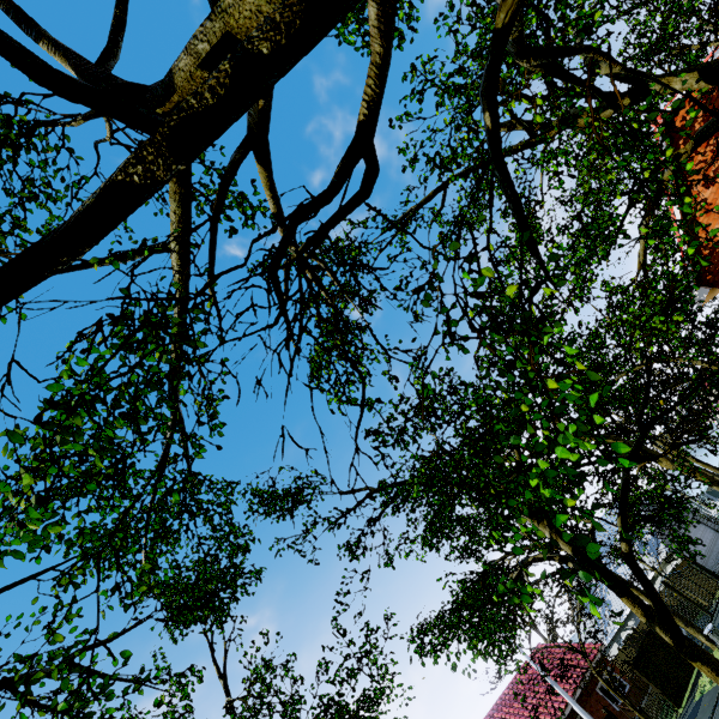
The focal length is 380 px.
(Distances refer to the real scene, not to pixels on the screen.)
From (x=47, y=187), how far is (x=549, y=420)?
318 inches

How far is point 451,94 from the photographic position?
779 centimetres

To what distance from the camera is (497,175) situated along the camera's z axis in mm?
3510

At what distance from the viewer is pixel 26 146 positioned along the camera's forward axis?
6.19m

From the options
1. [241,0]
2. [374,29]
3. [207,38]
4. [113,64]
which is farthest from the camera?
[113,64]

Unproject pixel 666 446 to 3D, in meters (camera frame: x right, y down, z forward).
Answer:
(27.26, 7.70, 33.19)

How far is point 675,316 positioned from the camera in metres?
9.09

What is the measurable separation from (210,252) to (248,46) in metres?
3.44

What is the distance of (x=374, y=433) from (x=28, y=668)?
608 centimetres

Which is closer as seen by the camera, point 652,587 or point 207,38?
point 207,38

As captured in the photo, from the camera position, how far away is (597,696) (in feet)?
79.3

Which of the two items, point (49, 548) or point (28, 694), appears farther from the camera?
point (49, 548)

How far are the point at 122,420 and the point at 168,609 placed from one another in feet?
36.0

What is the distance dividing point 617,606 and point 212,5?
155 ft

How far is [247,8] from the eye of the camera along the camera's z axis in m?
3.23

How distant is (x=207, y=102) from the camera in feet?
7.89

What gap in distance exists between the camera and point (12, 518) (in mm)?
4035

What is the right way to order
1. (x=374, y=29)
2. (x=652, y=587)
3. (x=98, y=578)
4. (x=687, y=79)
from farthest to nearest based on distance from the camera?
(x=652, y=587)
(x=687, y=79)
(x=98, y=578)
(x=374, y=29)

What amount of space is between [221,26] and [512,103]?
596 cm

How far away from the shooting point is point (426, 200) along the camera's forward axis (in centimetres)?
1100

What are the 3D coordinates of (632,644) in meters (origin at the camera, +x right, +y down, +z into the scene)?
(23.29, 24.27, 31.99)

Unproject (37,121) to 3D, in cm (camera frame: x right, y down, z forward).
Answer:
(-456, -338, 559)

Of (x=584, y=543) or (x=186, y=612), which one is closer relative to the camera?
(x=584, y=543)
